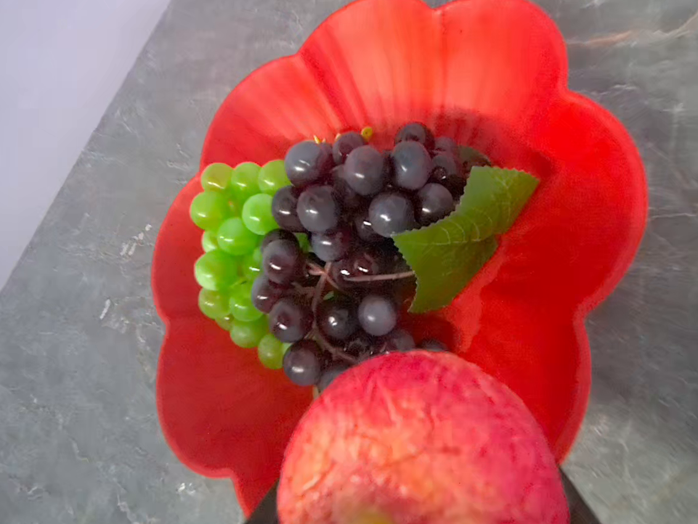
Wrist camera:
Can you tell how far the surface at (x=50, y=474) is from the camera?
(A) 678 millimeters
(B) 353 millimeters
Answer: (B) 353 millimeters
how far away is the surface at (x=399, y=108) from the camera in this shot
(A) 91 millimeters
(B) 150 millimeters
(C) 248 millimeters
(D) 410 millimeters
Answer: (C) 248 millimeters
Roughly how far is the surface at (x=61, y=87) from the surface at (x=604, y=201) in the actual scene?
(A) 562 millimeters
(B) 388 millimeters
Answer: (A) 562 millimeters
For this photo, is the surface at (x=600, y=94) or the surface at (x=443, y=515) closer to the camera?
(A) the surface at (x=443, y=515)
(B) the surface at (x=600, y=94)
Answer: (A) the surface at (x=443, y=515)
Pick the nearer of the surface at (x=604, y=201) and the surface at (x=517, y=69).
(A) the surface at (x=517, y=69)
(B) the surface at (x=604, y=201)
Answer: (B) the surface at (x=604, y=201)
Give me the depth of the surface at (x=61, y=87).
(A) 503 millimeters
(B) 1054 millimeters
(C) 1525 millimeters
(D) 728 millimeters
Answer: (A) 503 millimeters
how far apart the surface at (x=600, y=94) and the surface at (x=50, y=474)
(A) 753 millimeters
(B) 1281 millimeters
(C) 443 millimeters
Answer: (C) 443 millimeters
